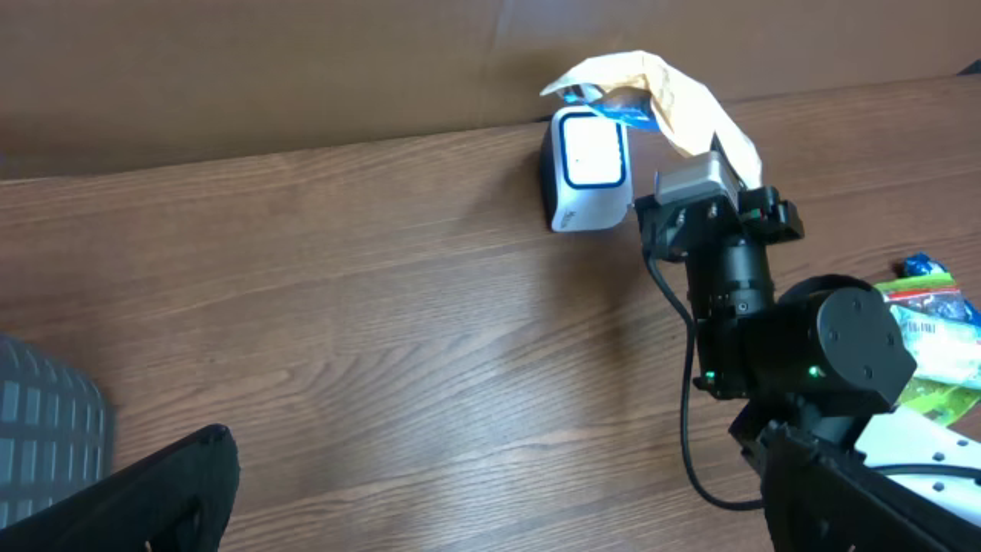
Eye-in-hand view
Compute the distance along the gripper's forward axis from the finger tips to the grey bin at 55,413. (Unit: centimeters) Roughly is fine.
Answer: 21 cm
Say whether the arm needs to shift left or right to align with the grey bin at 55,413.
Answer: left
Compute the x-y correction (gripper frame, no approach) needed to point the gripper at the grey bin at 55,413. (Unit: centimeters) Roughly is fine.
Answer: 32 cm left, then 18 cm down
